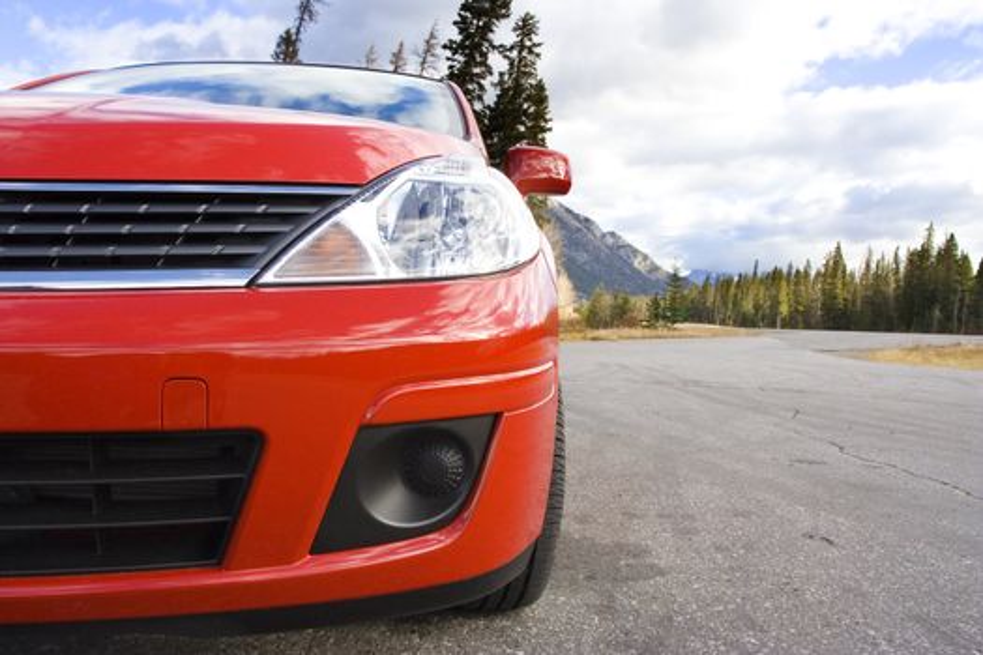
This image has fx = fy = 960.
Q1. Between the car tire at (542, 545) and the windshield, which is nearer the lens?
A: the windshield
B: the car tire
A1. B

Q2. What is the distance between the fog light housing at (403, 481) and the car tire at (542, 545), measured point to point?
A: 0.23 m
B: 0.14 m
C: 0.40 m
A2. C

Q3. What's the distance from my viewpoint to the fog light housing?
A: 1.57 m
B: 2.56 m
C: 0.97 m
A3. A

